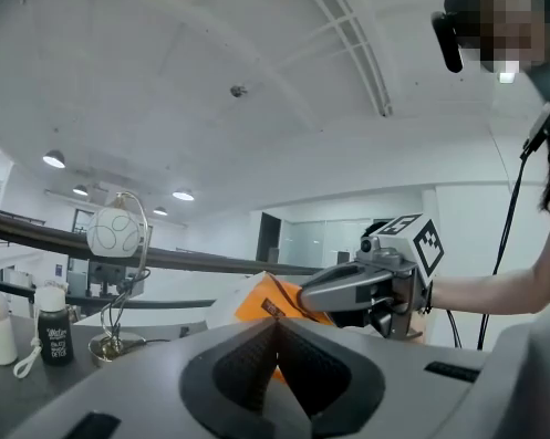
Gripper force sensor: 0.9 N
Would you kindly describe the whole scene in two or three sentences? This is a bright room with a white ceiling and several hanging lights, seen past the dark jaws of a gripper. On the left, a lamp with a patterned round shade stands near a dark bottle with a white cap. On the right, a person's arm extends toward a grey mechanical device with black and white square markers, next to something orange and white.
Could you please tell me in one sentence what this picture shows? It shows a wide-angle view past dark gripper jaws in a bright indoor room, where a person's arm reaches in with another gripper-like device beside an orange and white object.
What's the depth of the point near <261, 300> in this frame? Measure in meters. 0.14 metres
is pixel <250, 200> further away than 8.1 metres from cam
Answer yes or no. no
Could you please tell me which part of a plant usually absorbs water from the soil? The roots
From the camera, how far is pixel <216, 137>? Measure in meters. 3.23 metres
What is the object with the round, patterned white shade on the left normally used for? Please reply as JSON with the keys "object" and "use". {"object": "lamp", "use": "giving light"}
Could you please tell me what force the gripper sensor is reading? 0.9 N
